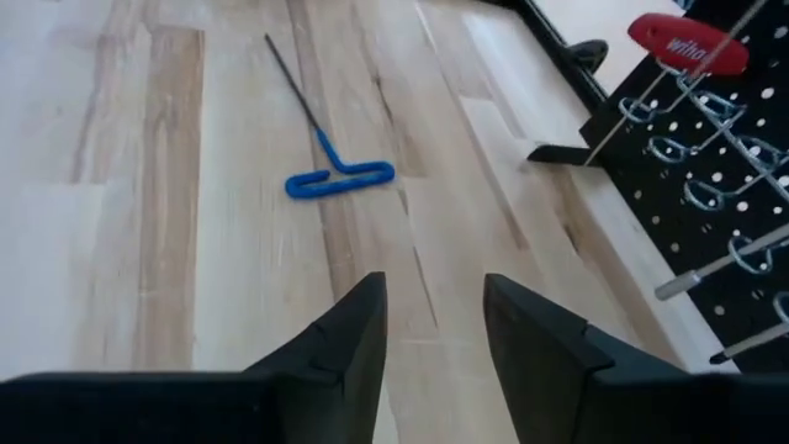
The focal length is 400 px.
### gripper close to the blue T-handled key at pixel (x=339, y=179): should it move right or left to back off?
right

### In the picture, is the red-handled screwdriver at pixel (x=687, y=45) further left or further right than the blue T-handled key at pixel (x=339, y=179)?
right

### To drag the red-handled screwdriver at pixel (x=687, y=45) across to the blue T-handled key at pixel (x=339, y=179), does it go up or down in the image?
down

### Moving the gripper 0.1 m ahead, are its fingertips left short of the blue T-handled key at pixel (x=339, y=179)?
Yes

